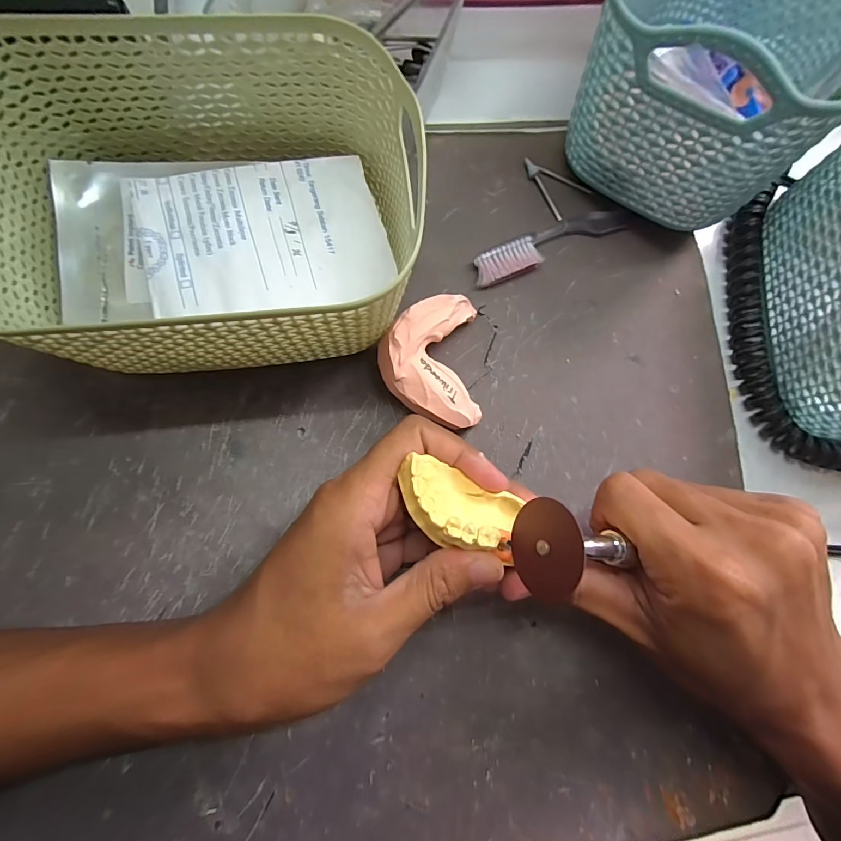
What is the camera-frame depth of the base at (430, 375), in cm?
21.0
